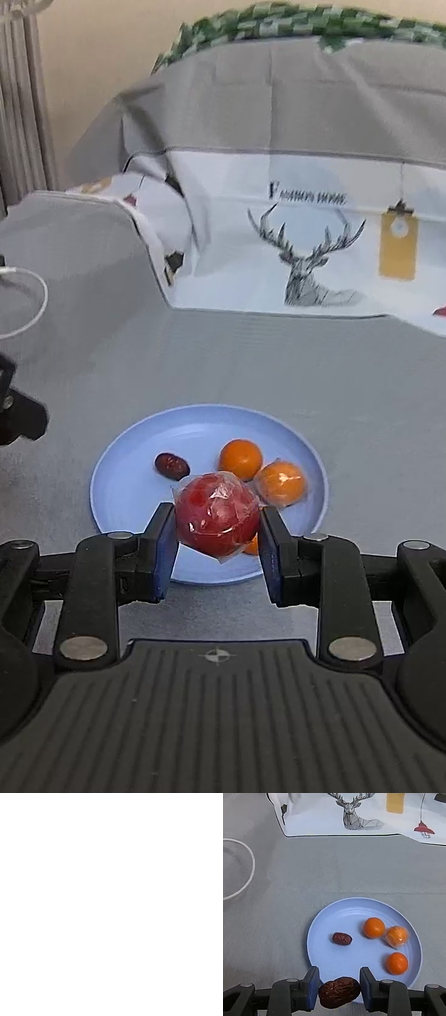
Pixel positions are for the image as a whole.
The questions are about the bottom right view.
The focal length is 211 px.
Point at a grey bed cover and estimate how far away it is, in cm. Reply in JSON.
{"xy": [262, 944], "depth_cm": 28.9}
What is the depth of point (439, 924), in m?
0.411
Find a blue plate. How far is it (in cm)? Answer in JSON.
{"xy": [318, 927], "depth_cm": 35.3}
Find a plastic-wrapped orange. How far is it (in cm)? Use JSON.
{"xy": [396, 936], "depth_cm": 34.6}
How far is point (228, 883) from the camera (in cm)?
24.2
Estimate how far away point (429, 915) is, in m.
0.421
